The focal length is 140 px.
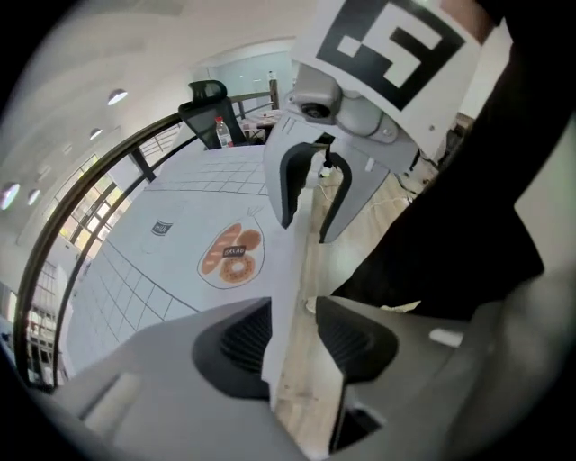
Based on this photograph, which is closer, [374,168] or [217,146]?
[374,168]

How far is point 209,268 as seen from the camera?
0.23 metres

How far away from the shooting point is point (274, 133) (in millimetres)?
114

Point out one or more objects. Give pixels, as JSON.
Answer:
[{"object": "black mass", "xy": [449, 226]}]

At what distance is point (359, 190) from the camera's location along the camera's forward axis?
11.6cm

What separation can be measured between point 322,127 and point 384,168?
6.7 centimetres

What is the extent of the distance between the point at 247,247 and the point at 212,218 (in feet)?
0.44

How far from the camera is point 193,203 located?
1.153ft

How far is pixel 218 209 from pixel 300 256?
245 millimetres

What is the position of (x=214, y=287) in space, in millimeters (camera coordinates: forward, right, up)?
(211, -134, -102)

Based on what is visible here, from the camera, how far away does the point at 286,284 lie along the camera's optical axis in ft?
0.70

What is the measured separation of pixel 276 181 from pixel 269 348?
223 mm

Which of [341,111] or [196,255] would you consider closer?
[341,111]

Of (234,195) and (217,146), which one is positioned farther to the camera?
(217,146)

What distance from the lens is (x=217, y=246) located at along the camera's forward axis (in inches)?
10.32

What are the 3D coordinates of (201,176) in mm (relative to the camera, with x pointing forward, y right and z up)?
(450, -348, 210)

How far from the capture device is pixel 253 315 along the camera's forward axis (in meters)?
0.06

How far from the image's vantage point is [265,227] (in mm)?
287
